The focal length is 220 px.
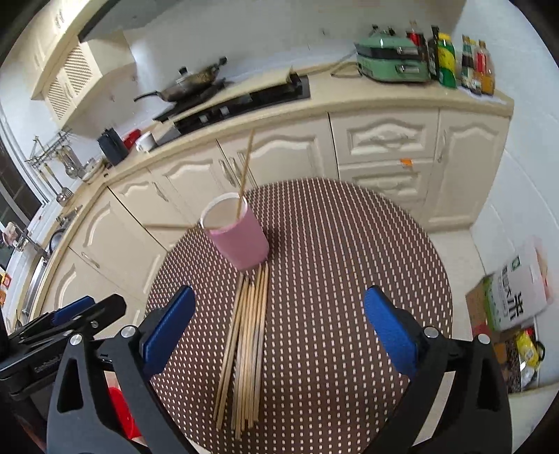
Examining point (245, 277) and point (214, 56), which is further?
point (214, 56)

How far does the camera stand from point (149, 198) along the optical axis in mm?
980

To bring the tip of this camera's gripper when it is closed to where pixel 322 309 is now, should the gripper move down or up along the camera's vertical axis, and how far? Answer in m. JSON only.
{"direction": "down", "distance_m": 0.079}

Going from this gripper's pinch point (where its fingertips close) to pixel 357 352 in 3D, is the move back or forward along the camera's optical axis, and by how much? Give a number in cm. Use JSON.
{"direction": "forward", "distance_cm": 10.2}

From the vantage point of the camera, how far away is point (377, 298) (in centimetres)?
9.5

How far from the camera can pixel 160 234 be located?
1239mm

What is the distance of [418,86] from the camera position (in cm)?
53.9

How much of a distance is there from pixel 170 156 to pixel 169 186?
7.04 inches

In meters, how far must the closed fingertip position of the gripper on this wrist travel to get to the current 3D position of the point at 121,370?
0.100

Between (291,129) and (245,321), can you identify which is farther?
(291,129)

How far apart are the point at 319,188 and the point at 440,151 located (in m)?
0.577

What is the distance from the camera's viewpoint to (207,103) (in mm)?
705

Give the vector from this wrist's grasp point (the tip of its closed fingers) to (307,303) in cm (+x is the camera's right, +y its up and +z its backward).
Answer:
(4.1, -7.4, -17.0)

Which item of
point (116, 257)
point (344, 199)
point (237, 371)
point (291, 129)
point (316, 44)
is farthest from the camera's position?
point (116, 257)

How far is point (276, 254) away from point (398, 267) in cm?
20.4

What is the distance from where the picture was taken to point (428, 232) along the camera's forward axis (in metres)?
0.963

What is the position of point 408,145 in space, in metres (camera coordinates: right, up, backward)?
(0.461, 0.294, -0.623)

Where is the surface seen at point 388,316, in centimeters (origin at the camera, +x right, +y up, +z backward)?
(4.9, -4.0, -8.2)

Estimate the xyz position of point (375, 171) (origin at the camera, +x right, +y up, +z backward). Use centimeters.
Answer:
(36.3, 21.3, -73.6)

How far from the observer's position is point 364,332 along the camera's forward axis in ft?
0.806

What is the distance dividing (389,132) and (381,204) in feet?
1.320

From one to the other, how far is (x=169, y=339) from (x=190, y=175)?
2.874 feet

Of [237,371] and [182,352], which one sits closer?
[237,371]

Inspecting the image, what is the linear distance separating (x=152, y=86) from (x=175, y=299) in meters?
1.487

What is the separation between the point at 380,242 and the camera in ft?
1.066

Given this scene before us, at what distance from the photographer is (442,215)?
85.5 centimetres

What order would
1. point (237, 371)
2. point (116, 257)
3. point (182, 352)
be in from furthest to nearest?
1. point (116, 257)
2. point (182, 352)
3. point (237, 371)
